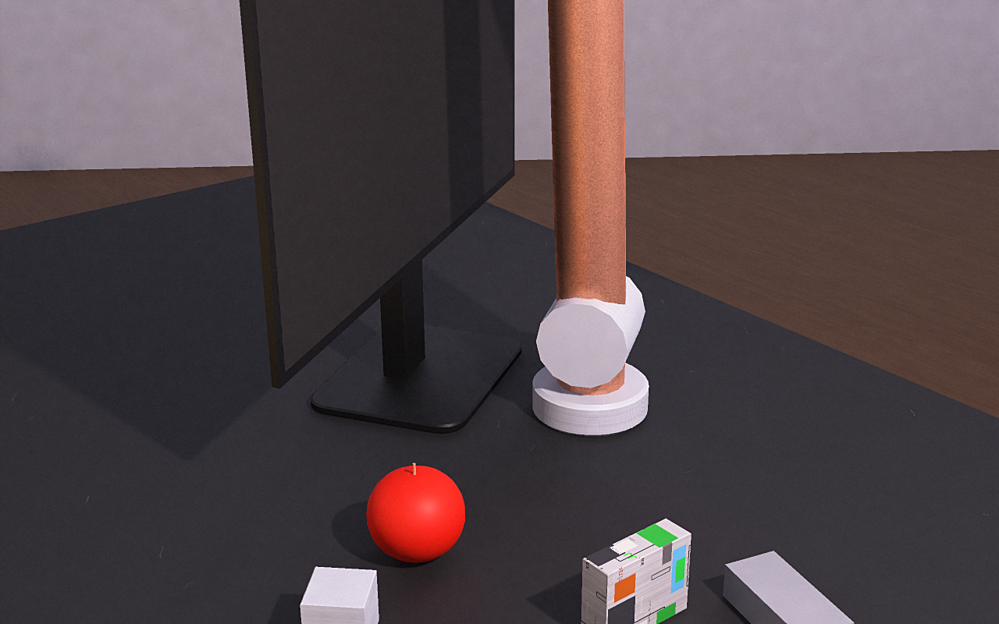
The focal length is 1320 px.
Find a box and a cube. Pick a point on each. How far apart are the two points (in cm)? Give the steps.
Box: at (638, 577), depth ≈ 98.5 cm
Cube: at (340, 597), depth ≈ 97.6 cm
Offset in the image plane ≈ 22.2 cm
Depth offset = 98.5 - 97.6 = 0.9 cm
Total distance = √(offset in the image plane² + depth offset²) = √(22.2² + 0.9²) = 22.2 cm
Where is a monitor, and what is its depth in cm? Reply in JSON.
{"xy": [377, 189], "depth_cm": 123.0}
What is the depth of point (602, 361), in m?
1.263
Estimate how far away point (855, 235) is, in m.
3.572
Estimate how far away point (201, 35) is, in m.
3.998
